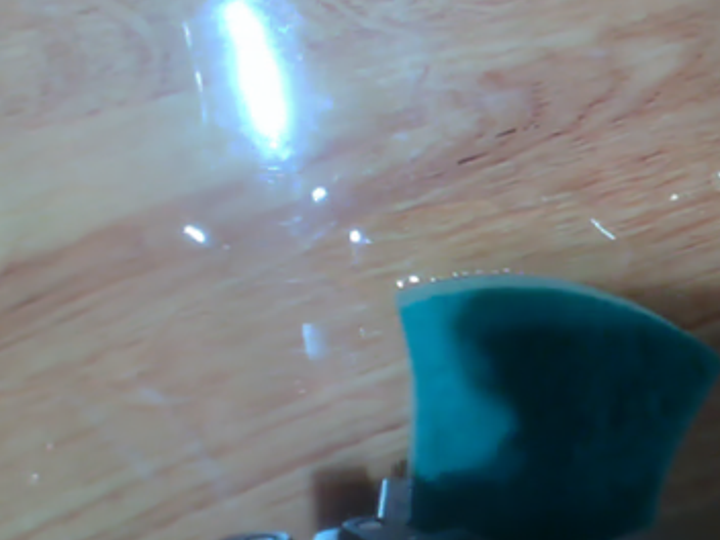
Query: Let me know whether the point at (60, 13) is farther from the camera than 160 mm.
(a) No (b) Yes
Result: (b)
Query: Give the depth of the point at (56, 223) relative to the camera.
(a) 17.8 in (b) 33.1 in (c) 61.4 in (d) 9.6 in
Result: (d)
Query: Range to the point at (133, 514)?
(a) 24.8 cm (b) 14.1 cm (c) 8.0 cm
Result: (a)
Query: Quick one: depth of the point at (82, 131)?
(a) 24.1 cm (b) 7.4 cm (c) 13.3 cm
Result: (a)
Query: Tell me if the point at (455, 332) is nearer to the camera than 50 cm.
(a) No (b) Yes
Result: (b)
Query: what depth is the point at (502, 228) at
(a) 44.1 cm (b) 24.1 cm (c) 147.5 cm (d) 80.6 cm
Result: (b)
